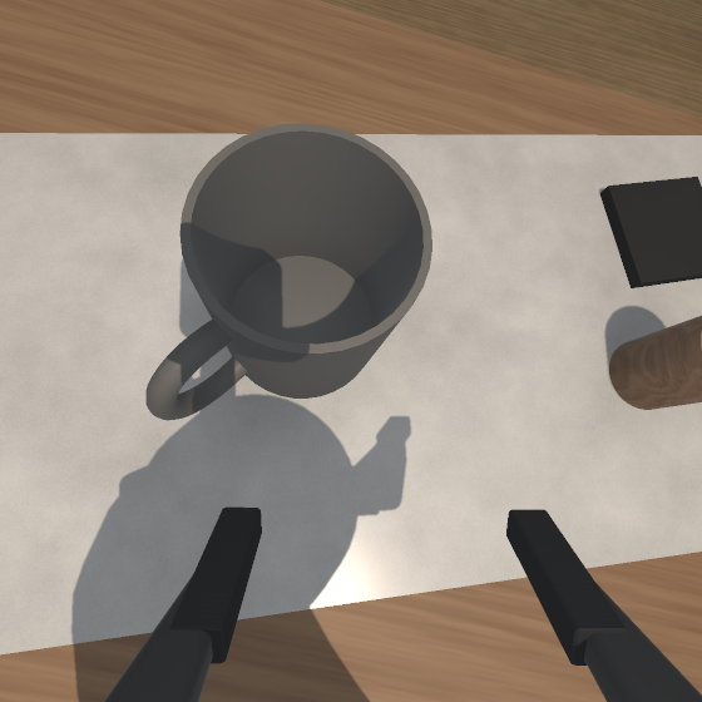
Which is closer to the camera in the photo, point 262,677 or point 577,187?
point 262,677

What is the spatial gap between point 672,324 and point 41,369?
339mm

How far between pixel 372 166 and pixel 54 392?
7.06 inches

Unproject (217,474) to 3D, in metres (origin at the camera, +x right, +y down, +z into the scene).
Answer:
(-0.063, 0.058, 0.220)

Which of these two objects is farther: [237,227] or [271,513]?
[271,513]

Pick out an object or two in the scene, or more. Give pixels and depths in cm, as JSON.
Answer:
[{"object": "mug", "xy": [295, 265], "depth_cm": 24.5}, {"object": "tile", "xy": [657, 230], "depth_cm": 27.5}, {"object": "cylinder", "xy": [661, 367], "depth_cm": 22.2}]

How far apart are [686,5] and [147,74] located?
1.689 m

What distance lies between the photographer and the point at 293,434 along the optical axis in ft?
0.750

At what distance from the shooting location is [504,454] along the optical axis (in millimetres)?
240

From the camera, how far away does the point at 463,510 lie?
0.231 meters

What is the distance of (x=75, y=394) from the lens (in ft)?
0.721

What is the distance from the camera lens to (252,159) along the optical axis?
15.9 centimetres

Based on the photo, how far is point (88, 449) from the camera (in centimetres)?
21.5

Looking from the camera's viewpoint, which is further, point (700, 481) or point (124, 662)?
point (700, 481)

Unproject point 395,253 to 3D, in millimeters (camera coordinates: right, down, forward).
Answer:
(18, -39, 184)

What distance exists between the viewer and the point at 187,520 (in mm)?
213

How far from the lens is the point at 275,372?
0.569 ft

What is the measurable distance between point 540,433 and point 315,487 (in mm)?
122
